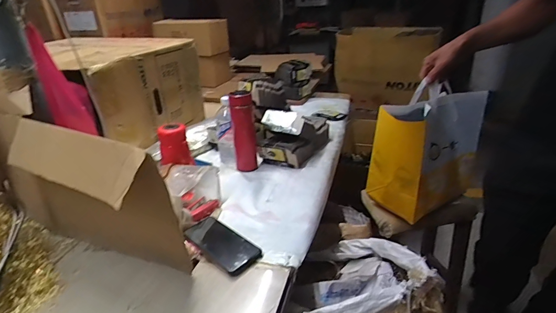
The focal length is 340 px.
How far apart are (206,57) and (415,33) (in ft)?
4.486

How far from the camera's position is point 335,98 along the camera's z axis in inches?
63.82

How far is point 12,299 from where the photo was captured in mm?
570

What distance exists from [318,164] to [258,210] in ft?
0.966

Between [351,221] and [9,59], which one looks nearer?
[9,59]

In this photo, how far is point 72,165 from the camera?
0.540m

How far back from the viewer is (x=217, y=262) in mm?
627

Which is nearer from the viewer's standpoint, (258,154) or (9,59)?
(9,59)

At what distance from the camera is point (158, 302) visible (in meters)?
0.554

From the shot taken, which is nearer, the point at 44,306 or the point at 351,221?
the point at 44,306

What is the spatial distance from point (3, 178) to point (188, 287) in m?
0.556

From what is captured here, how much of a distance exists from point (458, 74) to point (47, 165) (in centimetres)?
110.6

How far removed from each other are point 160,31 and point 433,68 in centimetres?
141.8

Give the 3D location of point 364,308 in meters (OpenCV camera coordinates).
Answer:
(0.149, 0.261, 0.587)

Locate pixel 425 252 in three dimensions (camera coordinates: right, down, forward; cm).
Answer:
(61.3, 39.9, 142.0)

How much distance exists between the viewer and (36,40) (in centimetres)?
72.5

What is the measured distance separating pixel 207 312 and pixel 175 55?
0.875 meters

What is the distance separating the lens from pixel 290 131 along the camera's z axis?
1.018 m

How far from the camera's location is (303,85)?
1.566 meters

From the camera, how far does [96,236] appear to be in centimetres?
69.4

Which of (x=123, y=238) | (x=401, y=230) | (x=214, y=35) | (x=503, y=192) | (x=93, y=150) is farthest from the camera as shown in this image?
(x=214, y=35)

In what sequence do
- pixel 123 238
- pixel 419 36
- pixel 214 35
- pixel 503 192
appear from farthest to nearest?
pixel 419 36 → pixel 214 35 → pixel 503 192 → pixel 123 238

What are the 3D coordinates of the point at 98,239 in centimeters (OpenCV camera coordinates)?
(-36.6, 16.8, 69.4)
